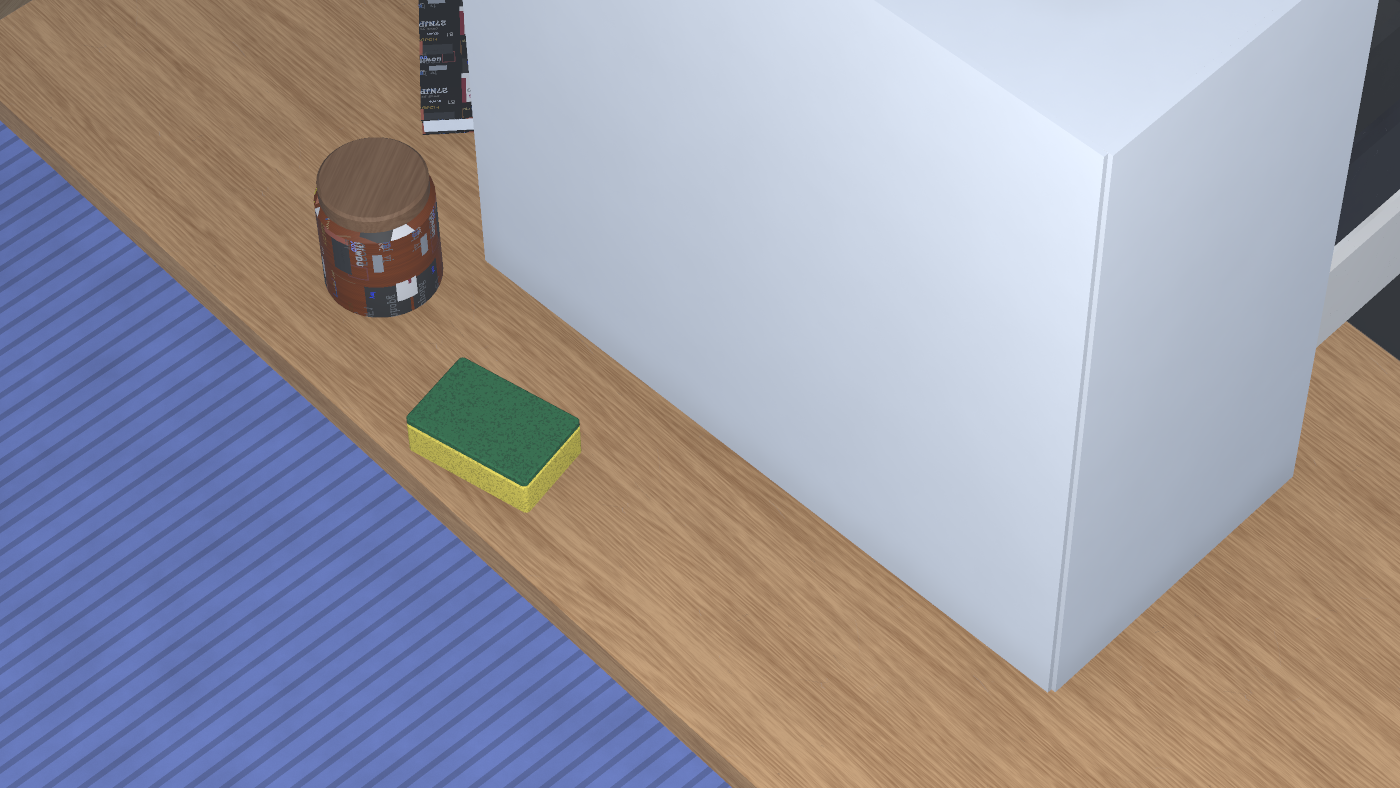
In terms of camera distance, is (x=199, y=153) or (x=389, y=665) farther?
(x=389, y=665)

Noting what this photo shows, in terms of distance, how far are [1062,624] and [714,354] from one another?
11.59 inches

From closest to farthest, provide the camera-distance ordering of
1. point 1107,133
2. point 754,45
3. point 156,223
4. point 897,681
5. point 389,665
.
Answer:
1. point 1107,133
2. point 754,45
3. point 897,681
4. point 156,223
5. point 389,665

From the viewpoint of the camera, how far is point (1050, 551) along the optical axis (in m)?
2.311

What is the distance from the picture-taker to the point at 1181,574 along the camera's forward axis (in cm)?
246.9

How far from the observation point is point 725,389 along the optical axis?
8.188 ft

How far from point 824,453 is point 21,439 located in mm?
1143

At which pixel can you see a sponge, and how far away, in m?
[494,434], 2.506 m

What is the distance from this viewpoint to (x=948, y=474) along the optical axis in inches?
92.38

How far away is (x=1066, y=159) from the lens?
205.0 cm

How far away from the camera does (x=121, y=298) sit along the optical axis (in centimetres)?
347.0

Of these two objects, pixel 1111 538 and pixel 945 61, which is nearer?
pixel 945 61

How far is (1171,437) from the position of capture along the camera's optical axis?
2.318 metres

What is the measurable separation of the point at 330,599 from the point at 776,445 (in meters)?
0.865

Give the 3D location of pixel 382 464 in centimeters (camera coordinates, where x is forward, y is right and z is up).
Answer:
(256.5, -21.1, -4.7)

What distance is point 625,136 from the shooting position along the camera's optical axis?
94.19 inches

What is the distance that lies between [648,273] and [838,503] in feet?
0.628

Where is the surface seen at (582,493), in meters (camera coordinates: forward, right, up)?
(2.520, -0.077, -0.065)
